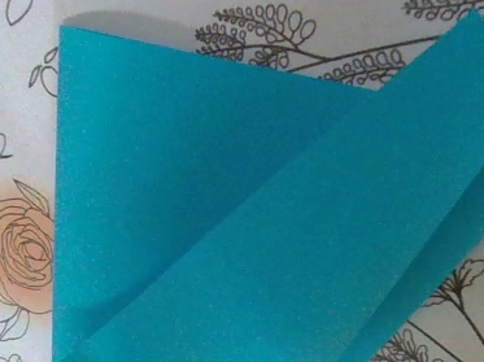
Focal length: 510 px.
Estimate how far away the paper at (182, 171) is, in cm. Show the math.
Actual size ~ 7.4 cm
Opposite edges: (60, 55), (374, 353)
Size in the image = sqrt((374 - 60)**2 + (353 - 55)**2) = 433 px
Depth = focal length * actual size / size in the image = 510 * 7.4 / 433 = 8.7 cm
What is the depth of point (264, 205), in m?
0.077
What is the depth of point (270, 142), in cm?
7.8
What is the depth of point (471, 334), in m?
0.078
